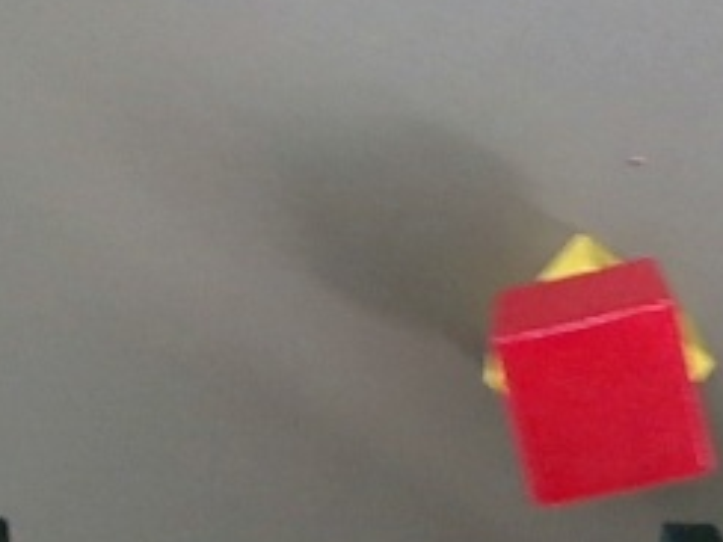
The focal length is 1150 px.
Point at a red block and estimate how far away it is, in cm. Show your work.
Location: (602, 383)
Endpoints: (509, 404), (682, 364)
Apparent size = √((682 - 509)² + (404 - 364)²) = 178 px
Actual size ≈ 4.6 cm
Depth = focal length × actual size / apparent size = 1150 × 4.6 / 178 = 29.7 cm
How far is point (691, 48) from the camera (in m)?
0.38
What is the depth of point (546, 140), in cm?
39.3
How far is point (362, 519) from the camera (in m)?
0.42
